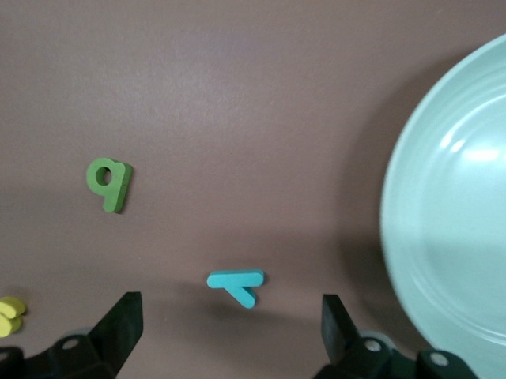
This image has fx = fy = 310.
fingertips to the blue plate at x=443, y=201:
13.2 cm
